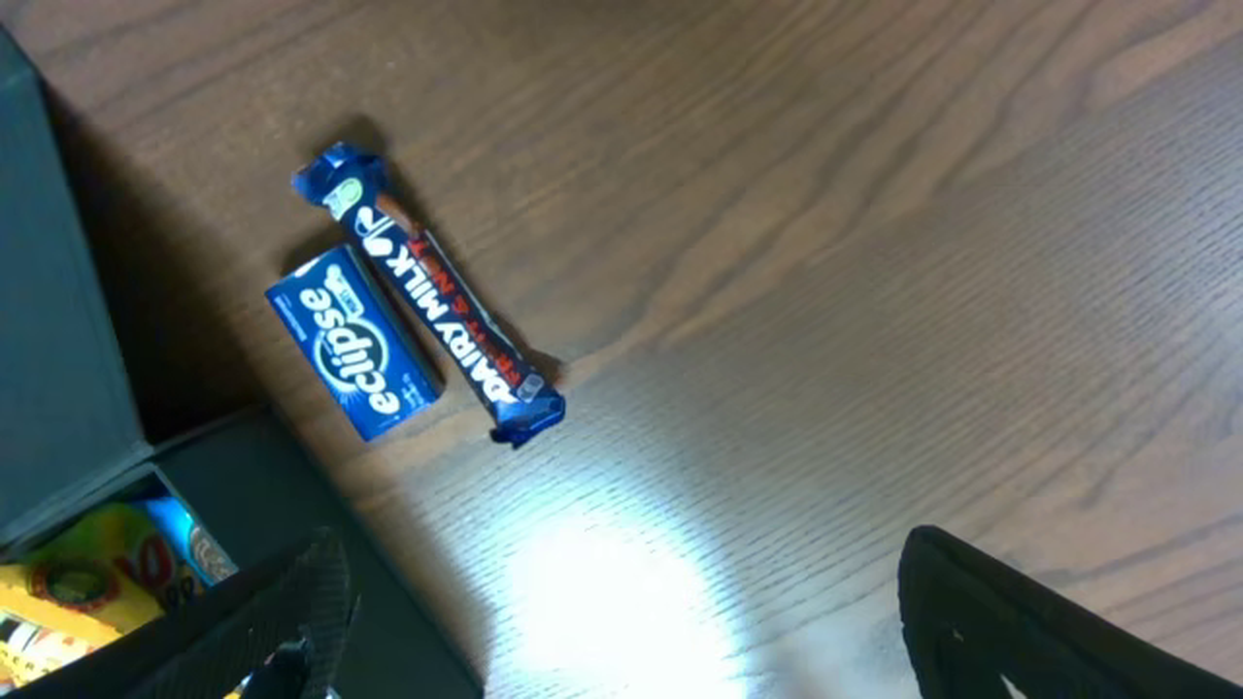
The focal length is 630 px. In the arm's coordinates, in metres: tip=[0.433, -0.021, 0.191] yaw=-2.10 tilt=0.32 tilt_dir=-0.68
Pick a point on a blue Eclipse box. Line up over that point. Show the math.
Blue Eclipse box: at (373, 369)
Going straight down, the gripper lands at: (597, 372)
Offset right in the image ≈ -0.095 m
Offset up in the image ≈ 0.004 m
Image right, in the arm's axes = (cos(yaw), sin(yaw)) = (cos(-2.10), sin(-2.10)) = (-0.505, -0.863)
Image up, in the arm's axes = (-sin(yaw), cos(yaw)) = (0.863, -0.505)
Move = offset right · image right + offset up · image up = -0.095 · (-0.505, -0.863) + 0.004 · (0.863, -0.505) = (0.051, 0.080) m
New position = tip + move = (0.433, -0.021) + (0.051, 0.080) = (0.484, 0.059) m
Length of the move = √(0.051² + 0.080²) = 0.095 m
Lined up already (within 0.02 m)? 0.095 ≥ 0.02, so no
